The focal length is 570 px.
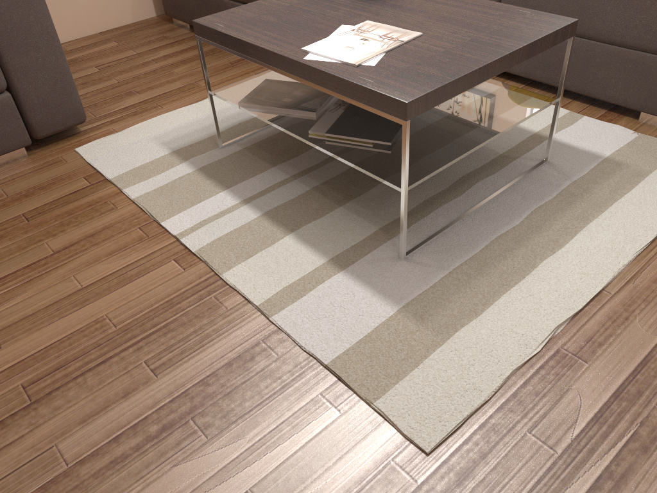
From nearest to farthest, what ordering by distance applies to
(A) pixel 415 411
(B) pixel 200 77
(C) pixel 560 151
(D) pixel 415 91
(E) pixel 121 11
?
(A) pixel 415 411
(D) pixel 415 91
(C) pixel 560 151
(B) pixel 200 77
(E) pixel 121 11

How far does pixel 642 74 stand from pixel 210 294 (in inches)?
77.8

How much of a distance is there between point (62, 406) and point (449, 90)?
4.46 ft

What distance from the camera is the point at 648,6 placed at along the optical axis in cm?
223

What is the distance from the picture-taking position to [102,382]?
1.56 metres

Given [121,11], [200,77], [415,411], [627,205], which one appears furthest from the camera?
[121,11]

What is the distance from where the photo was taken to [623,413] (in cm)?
138

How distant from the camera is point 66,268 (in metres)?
1.95

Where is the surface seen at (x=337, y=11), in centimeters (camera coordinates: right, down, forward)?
(4, -89, 215)

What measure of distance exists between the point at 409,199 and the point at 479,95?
1.61 ft

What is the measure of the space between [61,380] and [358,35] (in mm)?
1408

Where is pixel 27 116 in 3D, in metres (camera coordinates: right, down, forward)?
(-1.33, -0.57, 2.51)

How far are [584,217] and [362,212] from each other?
0.77 metres

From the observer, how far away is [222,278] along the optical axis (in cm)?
186

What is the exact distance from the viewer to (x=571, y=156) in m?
2.29

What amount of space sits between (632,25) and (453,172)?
952 millimetres

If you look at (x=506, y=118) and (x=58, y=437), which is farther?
(x=506, y=118)

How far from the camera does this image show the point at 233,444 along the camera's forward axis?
4.53ft

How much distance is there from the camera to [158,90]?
3096mm

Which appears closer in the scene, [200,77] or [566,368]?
[566,368]

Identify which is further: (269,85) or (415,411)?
(269,85)

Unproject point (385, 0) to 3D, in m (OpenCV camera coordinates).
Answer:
(0.22, -0.96, 2.22)

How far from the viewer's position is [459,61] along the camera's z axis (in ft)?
5.60
